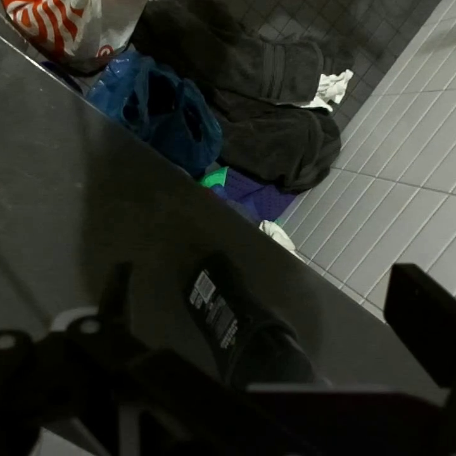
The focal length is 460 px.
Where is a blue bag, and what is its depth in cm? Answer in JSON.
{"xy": [175, 120], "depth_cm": 99.0}
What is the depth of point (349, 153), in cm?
120.9
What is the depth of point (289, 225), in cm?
125.0
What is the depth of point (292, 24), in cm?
128.9
